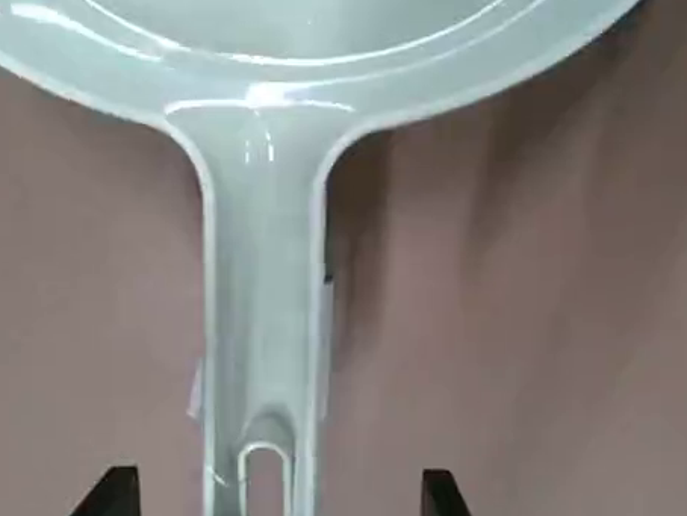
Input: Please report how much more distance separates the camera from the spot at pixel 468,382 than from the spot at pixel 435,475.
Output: 10.0 cm
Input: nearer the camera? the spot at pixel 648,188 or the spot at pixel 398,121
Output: the spot at pixel 398,121
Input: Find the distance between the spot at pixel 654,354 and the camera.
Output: 22.8 cm
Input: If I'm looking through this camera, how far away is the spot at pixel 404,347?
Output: 22.7 cm
